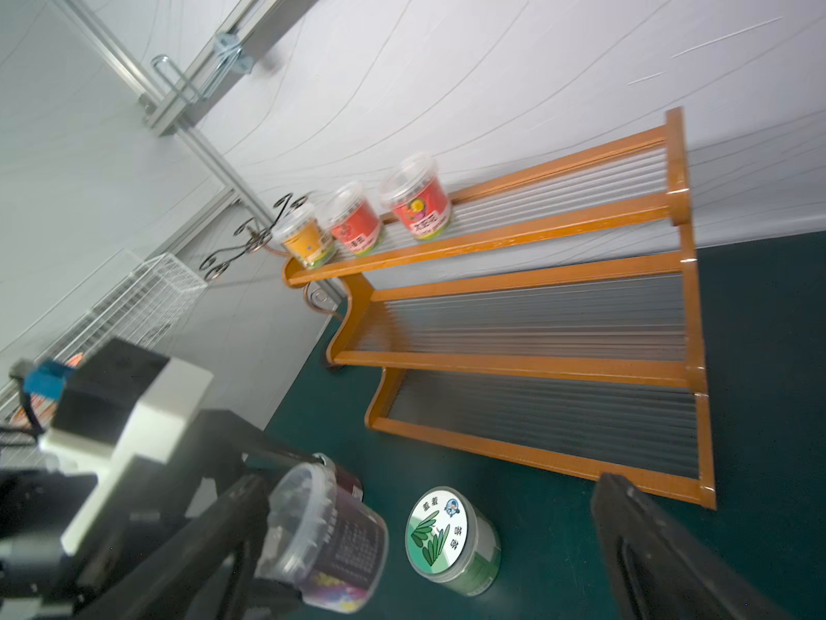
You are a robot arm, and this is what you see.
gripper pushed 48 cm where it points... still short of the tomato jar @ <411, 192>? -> no
